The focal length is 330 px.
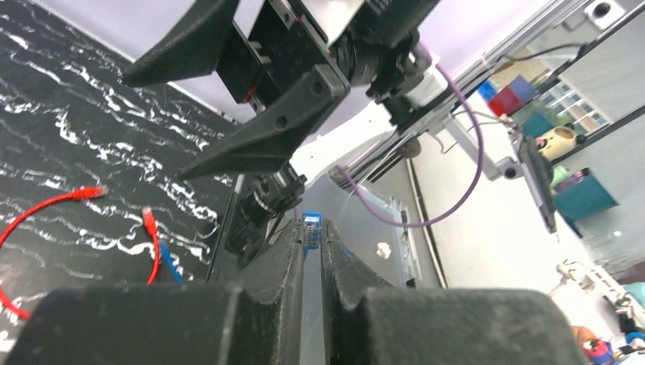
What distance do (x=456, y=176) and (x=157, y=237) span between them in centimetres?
303.6

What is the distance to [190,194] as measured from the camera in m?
0.575

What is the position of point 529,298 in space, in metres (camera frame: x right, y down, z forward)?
(0.022, 0.011, 0.033)

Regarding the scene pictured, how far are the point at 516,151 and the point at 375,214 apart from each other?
1.254 feet

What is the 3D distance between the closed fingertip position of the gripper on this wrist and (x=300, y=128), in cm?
9.6

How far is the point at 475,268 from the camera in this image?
250.5cm

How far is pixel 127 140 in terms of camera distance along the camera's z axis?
55.3cm

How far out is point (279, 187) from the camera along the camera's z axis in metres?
0.545

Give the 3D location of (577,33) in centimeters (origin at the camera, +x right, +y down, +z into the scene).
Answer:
(52.0, -30.4, 64.6)

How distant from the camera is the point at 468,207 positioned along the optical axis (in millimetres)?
2808

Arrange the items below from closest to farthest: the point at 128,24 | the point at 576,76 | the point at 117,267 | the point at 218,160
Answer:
the point at 218,160
the point at 117,267
the point at 128,24
the point at 576,76

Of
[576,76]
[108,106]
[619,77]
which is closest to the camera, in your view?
[108,106]

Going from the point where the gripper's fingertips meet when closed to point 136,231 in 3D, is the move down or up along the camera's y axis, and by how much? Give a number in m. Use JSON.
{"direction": "down", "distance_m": 0.049}

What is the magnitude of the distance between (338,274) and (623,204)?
2.751m

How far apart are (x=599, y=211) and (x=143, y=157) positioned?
265.0cm

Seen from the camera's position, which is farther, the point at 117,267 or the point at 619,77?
the point at 619,77

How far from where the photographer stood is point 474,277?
2.477 m

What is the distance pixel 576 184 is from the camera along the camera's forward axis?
2197mm

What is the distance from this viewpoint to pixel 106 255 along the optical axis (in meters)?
0.432

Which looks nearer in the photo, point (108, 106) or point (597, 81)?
point (108, 106)

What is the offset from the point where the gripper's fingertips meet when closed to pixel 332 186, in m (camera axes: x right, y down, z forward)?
(0.046, -0.015, 0.739)

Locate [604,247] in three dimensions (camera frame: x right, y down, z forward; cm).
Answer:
(178.9, 38.4, 201.8)

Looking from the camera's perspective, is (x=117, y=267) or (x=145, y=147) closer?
(x=117, y=267)

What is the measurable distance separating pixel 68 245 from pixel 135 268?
0.274 ft

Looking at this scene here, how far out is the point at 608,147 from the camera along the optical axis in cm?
227.8

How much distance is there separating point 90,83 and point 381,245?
2.357ft

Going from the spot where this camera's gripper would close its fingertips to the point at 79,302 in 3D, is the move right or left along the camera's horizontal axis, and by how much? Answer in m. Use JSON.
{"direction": "left", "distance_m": 0.021}
